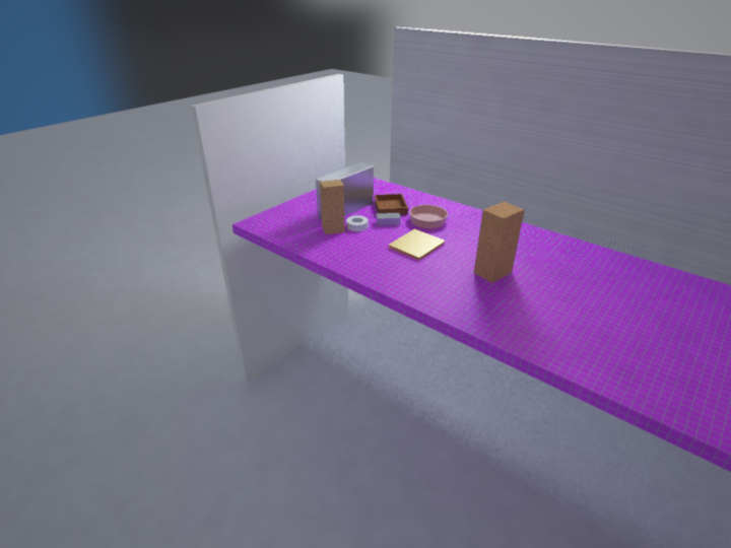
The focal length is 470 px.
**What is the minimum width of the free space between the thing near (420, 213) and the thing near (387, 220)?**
0.03 meters

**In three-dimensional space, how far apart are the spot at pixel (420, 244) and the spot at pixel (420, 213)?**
0.19 meters

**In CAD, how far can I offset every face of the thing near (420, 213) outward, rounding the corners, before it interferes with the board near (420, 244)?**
0.03 meters

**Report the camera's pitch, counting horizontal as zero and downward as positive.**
33°

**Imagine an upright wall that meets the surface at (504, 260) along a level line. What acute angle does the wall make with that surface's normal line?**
90°

